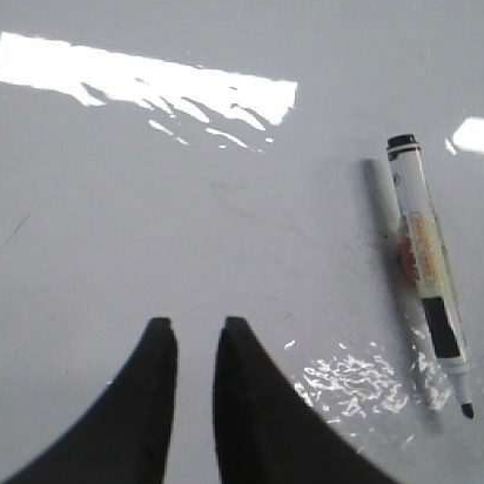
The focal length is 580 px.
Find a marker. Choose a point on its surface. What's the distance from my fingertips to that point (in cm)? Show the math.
Where the fingertips would meet: pixel (198, 358), depth ≈ 11.6 cm
Marker: pixel (419, 223), depth ≈ 28.1 cm
Forward = object depth - fingertip depth = 28.1 - 11.6 = 16.5 cm
Right of the fingertips ≈ 10.6 cm
Down from the fingertips ≈ -1.9 cm
Total distance = sqrt(forward^2 + right^2 + down^2) = sqrt(16.5^2 + 10.6^2 + (-1.9)^2) = 19.7 cm
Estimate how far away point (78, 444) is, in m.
0.075
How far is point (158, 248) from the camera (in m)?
0.250
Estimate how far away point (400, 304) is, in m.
0.297
